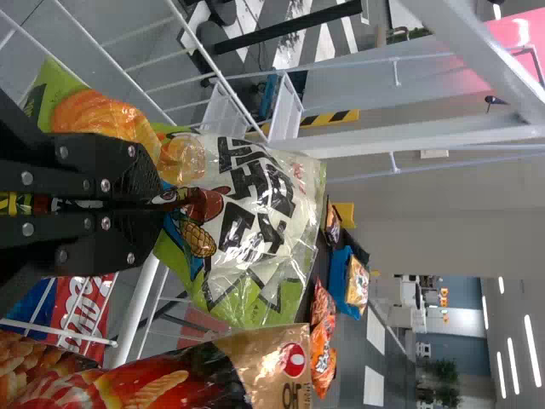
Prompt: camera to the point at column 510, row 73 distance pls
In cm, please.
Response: 19.2 cm

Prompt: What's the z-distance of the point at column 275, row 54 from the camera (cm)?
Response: 284.8 cm

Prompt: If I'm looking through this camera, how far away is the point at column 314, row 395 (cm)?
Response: 111.0 cm

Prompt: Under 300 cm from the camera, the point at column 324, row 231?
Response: yes

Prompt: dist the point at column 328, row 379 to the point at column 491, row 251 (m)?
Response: 1.061 m

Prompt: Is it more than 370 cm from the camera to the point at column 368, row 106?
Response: no

